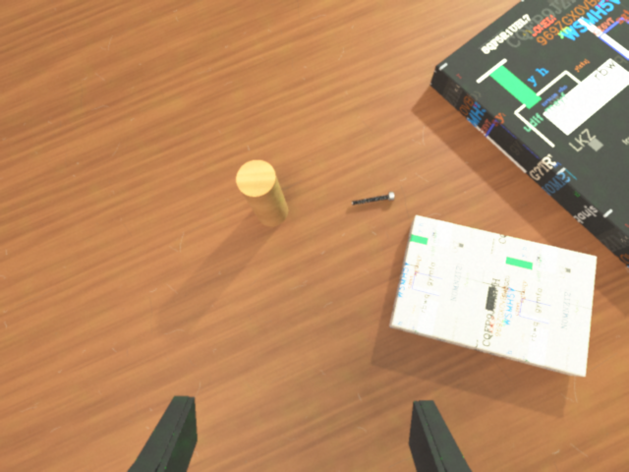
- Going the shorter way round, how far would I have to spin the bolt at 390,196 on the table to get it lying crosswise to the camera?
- 9 degrees
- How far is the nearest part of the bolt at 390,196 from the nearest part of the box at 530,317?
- 2.0 centimeters
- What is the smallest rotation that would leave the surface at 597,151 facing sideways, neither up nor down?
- 90 degrees
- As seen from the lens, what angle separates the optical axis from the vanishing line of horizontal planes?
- 73 degrees
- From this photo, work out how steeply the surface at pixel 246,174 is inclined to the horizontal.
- 0 degrees
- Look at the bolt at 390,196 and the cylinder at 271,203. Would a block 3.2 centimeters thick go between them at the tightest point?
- yes
